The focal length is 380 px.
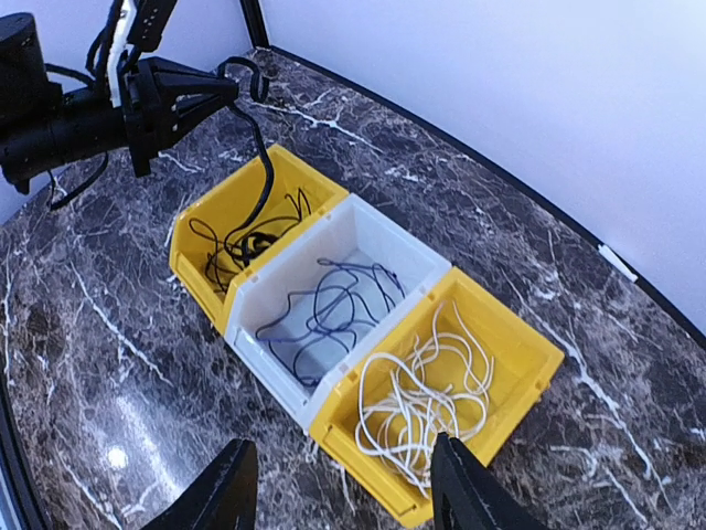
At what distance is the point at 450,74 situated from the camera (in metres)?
0.453

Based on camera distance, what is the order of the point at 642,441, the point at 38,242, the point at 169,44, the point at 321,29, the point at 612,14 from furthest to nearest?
1. the point at 169,44
2. the point at 321,29
3. the point at 38,242
4. the point at 642,441
5. the point at 612,14

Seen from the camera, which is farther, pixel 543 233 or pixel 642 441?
pixel 543 233

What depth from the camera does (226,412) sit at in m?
0.338

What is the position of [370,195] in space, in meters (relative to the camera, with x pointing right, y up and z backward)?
(0.034, 0.085, -0.456)

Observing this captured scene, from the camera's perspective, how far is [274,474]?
304 millimetres

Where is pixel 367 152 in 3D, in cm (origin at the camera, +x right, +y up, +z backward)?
(3.4, 15.3, -49.7)

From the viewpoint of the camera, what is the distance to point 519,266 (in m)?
0.386

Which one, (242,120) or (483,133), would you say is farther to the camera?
(242,120)

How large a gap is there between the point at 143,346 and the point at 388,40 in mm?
530

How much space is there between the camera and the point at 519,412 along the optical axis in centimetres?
24.0

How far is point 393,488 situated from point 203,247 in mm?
317

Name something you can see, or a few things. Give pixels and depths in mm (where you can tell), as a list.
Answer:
- white bin [381, 221]: 336 mm
- white cable [425, 399]
- black cable [248, 236]

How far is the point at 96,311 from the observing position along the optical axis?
41.1 centimetres

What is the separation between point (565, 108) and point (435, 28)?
196 mm

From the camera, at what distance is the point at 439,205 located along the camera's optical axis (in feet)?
1.440

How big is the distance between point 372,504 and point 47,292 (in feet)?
1.676

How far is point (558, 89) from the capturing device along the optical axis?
0.340 metres
